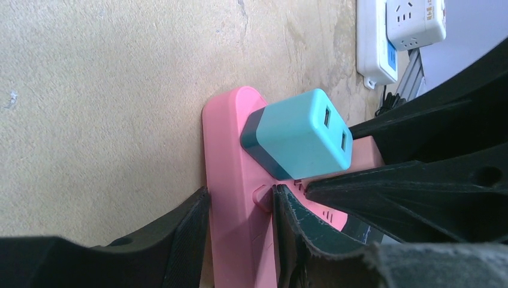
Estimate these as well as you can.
If the screen darkens row by row starting at the bottom, which of the pink socket strip or the teal charger goes dark first? Answer: the pink socket strip
If someone viewed this photo upside down, would the teal charger look higher than the pink socket strip to them? Answer: no
